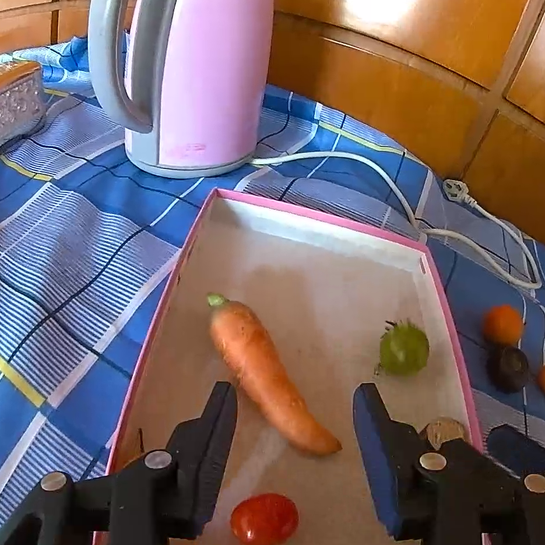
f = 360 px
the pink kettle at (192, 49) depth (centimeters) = 22.6
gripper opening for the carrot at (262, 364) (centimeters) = 2.4
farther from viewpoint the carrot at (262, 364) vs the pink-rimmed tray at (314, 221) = pink-rimmed tray
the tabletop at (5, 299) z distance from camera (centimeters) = 18.3
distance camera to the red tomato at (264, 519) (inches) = 5.1
